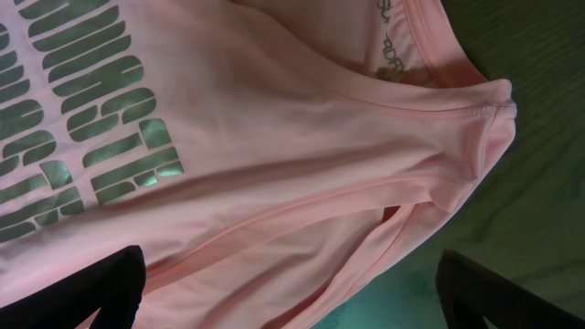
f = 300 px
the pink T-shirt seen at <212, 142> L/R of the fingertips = Left.
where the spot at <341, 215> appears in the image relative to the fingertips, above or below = Above.
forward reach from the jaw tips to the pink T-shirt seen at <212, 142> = 0.114 metres.
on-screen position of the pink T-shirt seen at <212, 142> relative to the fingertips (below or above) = Above.
